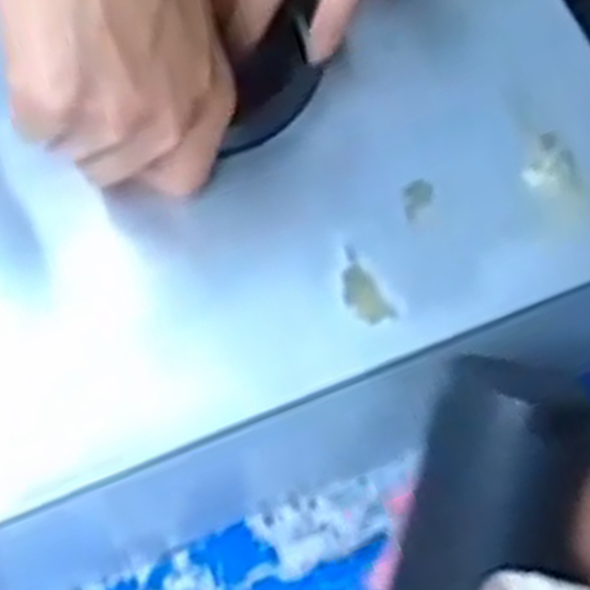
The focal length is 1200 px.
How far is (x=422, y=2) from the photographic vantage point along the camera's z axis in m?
0.496

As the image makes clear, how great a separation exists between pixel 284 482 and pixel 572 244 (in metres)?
0.198

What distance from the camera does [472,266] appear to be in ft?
1.460

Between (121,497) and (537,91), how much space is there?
0.866 feet

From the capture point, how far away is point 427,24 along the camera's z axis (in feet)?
1.613

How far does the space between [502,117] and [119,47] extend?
16.9 cm

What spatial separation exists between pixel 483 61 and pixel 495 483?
0.183 m

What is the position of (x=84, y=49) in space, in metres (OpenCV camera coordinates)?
(-0.066, -0.077, 0.373)

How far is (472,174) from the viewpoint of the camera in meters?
0.462

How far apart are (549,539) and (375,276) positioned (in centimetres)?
11.0

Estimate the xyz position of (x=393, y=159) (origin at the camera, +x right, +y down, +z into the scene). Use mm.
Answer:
(38, -53, 464)

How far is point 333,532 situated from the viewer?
1.856ft

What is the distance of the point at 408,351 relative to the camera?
0.438 m

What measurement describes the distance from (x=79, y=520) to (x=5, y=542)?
3.4cm

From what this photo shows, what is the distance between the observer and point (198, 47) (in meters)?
0.397

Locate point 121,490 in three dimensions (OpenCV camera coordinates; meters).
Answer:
(-0.080, 0.089, 0.567)

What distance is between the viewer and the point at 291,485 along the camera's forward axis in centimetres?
57.4

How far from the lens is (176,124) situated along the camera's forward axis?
394 mm
